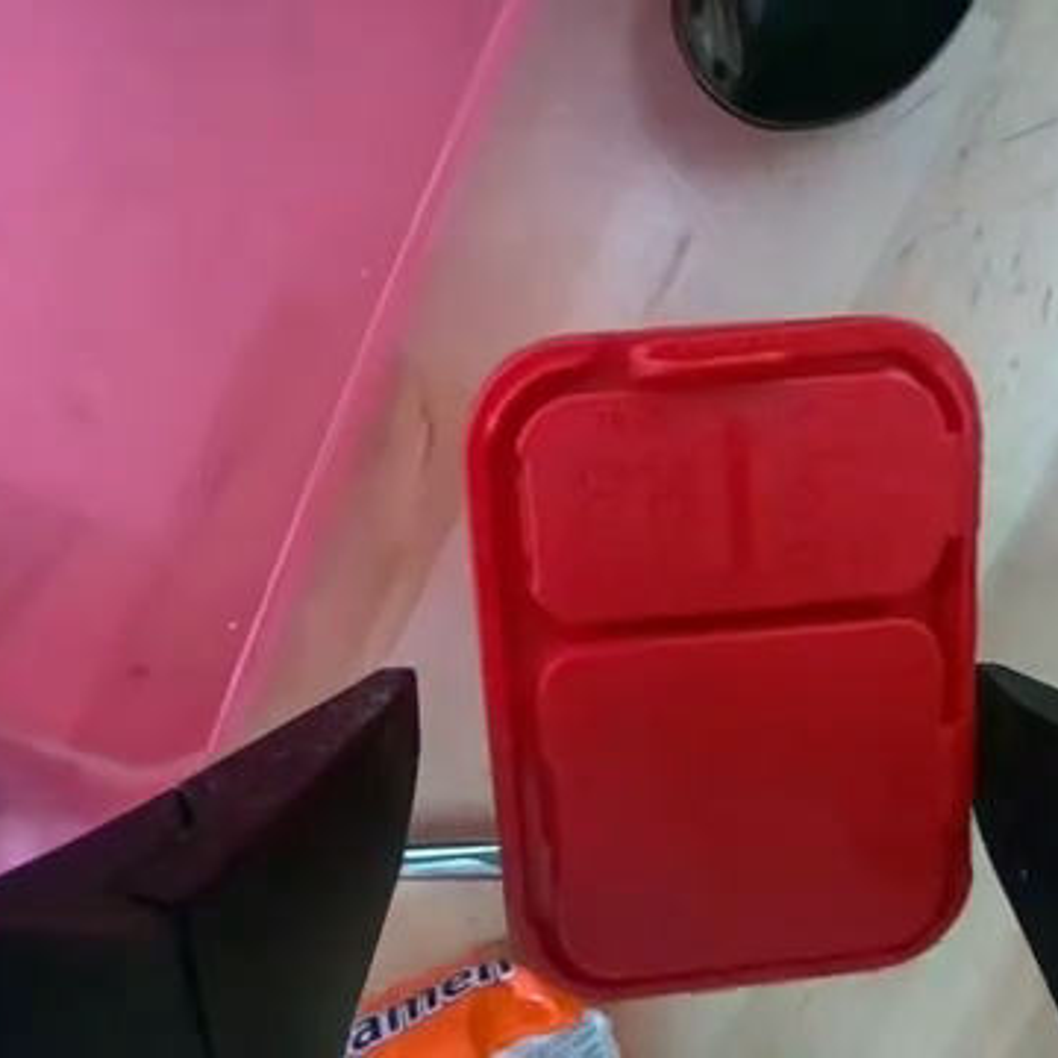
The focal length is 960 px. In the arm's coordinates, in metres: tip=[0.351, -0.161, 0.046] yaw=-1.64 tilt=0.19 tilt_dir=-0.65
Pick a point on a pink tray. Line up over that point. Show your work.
Pink tray: at (42, 354)
Going straight down, the gripper lands at: (692, 704)
Error right in the picture ~ -0.095 m
Error up in the picture ~ 0.040 m
Picture right, in the arm's axes = (cos(yaw), sin(yaw)) = (cos(-1.64), sin(-1.64)) = (-0.069, -0.998)
Picture up, in the arm's axes = (-sin(yaw), cos(yaw)) = (0.998, -0.069)
Move = error right * picture right + error up * picture up = -0.095 * (-0.069, -0.998) + 0.040 * (0.998, -0.069) = (0.046, 0.092) m
New position = tip + move = (0.351, -0.161) + (0.046, 0.092) = (0.397, -0.069) m
Length of the move = sqrt(0.046**2 + 0.092**2) = 0.103 m
Lined up before moving (within 0.02 m)? 0.103 >= 0.02, so no
